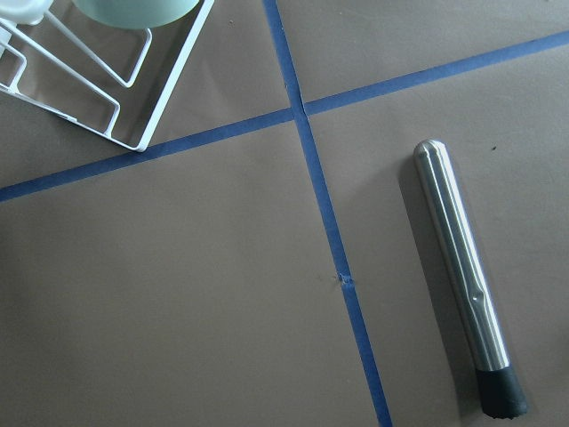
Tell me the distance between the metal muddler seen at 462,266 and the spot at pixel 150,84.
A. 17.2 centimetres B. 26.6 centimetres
B.
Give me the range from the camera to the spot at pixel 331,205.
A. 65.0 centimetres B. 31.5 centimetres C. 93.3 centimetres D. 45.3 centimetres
B.
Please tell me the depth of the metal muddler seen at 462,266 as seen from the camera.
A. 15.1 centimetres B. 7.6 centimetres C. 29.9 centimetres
C.
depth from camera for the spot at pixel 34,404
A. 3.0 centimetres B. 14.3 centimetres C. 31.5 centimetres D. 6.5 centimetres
C.
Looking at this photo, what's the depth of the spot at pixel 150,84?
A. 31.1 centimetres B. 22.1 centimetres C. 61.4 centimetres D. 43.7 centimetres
A.
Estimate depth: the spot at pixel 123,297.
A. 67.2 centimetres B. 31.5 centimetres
B.
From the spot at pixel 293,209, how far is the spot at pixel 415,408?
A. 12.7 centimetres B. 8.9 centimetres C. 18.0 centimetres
C.
